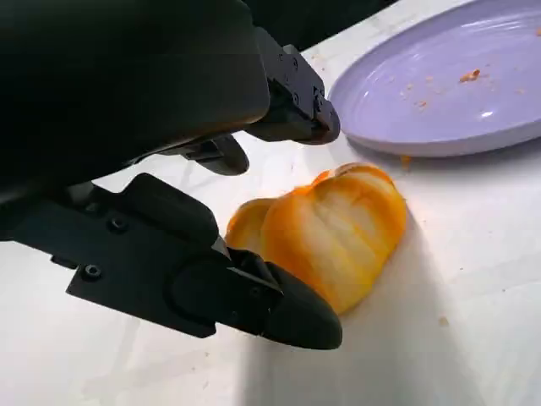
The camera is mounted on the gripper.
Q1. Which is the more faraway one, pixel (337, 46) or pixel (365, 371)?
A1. Between pixel (337, 46) and pixel (365, 371), the one lying at greater depth is pixel (337, 46).

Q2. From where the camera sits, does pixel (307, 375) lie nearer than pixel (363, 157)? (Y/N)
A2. Y

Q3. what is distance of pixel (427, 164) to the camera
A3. The estimated depth of pixel (427, 164) from the camera is 21.0 cm.

